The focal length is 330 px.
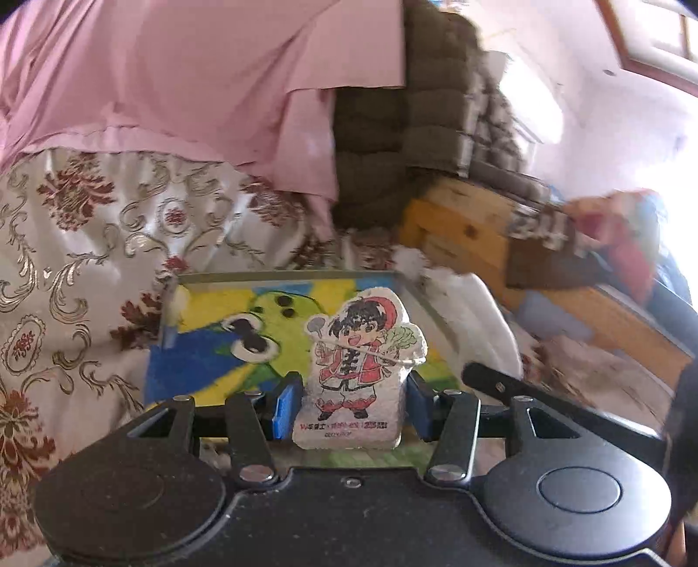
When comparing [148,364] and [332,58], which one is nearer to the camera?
[148,364]

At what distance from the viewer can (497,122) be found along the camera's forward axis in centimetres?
71.0

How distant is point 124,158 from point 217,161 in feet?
0.634

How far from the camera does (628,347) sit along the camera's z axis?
0.353 metres

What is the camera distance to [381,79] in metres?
0.581

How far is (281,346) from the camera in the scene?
387mm

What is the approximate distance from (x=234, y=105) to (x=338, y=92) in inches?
12.38

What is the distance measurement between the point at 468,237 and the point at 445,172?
0.137 meters

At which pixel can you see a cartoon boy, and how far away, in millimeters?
(356, 371), 139 millimeters

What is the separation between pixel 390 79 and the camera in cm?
58.0

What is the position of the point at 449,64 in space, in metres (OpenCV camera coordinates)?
(0.204, -0.500, 0.534)

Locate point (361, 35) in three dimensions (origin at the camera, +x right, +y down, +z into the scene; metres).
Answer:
(0.019, -0.607, 0.561)

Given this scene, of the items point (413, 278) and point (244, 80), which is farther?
point (244, 80)

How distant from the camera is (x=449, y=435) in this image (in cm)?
7.5

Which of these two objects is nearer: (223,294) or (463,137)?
(223,294)

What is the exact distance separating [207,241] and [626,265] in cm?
64.5

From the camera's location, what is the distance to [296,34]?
68.7cm

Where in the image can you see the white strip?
[476, 323]

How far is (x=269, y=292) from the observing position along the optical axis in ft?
1.483
